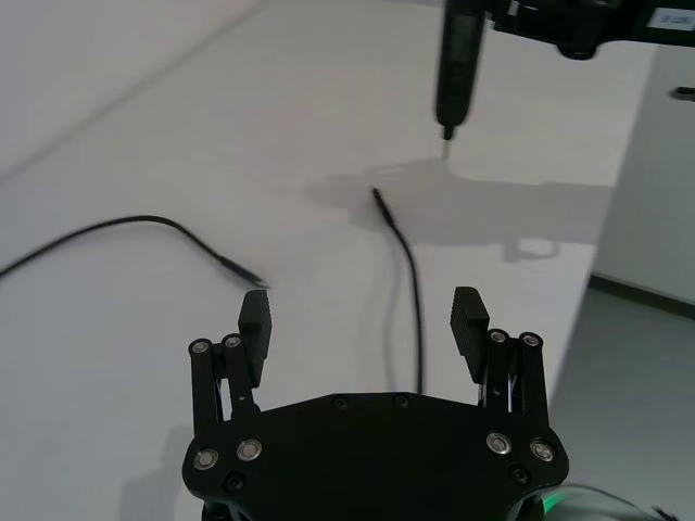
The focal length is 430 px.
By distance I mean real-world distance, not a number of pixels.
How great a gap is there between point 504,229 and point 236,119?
306mm

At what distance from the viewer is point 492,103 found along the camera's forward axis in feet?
1.39

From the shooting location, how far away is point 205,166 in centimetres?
40.8

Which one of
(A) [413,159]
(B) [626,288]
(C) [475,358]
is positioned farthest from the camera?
(B) [626,288]

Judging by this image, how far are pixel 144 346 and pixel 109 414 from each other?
0.05 m

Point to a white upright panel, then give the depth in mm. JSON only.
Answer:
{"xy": [652, 185], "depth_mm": 962}

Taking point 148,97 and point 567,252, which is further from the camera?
point 148,97

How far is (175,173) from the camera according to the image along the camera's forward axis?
0.41 metres

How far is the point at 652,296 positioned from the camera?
119.6cm

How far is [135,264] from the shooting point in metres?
0.33

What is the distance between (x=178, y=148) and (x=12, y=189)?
0.16 metres

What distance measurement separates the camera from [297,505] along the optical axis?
3.55 inches

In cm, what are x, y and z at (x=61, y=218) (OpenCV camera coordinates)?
(-25.7, -3.7, 37.7)

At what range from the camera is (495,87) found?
17.40 inches

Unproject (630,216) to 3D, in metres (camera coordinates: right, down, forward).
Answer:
(0.691, -0.107, 1.046)

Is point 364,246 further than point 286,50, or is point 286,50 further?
point 286,50

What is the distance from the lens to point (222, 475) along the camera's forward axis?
0.317ft

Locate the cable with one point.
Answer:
[416,294]

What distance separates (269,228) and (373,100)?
0.662ft
